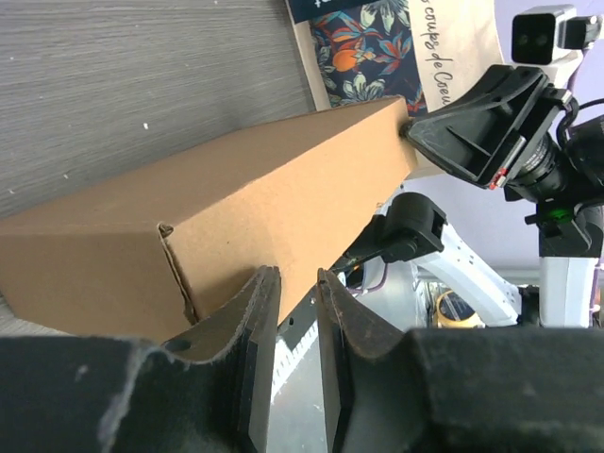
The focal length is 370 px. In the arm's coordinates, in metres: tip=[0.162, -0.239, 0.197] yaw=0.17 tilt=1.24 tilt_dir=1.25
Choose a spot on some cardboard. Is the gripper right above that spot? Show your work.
Cardboard: pixel (139, 254)
Where the gripper would land: (73, 271)
Gap right in the picture ≈ -0.051 m (as if seen from straight overhead; perspective puts the point's pixel right of the landing spot)
Gap up in the picture ≈ 0.007 m
Picture right, in the arm's axes = (cos(yaw), sin(yaw)) = (cos(0.17), sin(0.17)) = (0.986, 0.169)
Picture up, in the arm's axes = (-sin(yaw), cos(yaw)) = (-0.169, 0.986)
Move = gap right * picture right + gap up * picture up = -0.051 * (0.986, 0.169) + 0.007 * (-0.169, 0.986) = (-0.051, -0.002) m
New position = tip + move = (0.162, -0.239) + (-0.051, -0.002) = (0.111, -0.241) m
Distance to move = sqrt((-0.051)^2 + (-0.002)^2) = 0.051 m
Lined up (within 0.02 m)? 0.051 >= 0.02, so no
